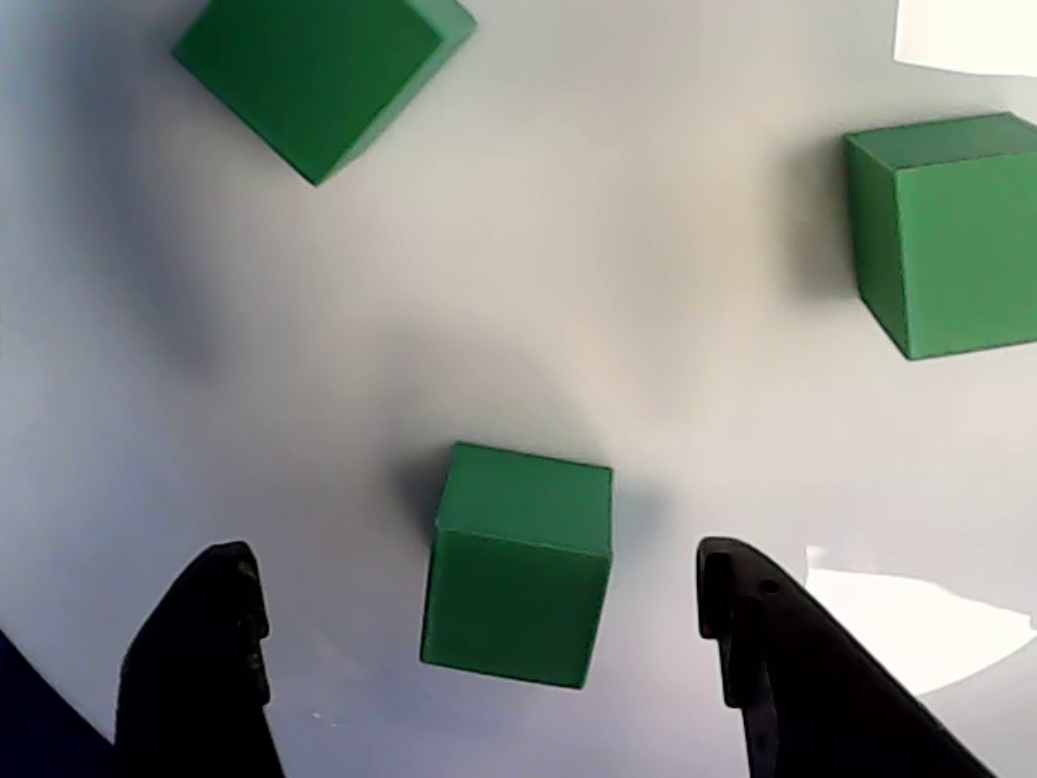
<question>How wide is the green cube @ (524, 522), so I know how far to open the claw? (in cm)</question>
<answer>Around 1.9 cm.</answer>
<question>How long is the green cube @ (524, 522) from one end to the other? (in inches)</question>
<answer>Around 1.1 in.</answer>
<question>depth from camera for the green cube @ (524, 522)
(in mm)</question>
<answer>Around 98 mm.</answer>
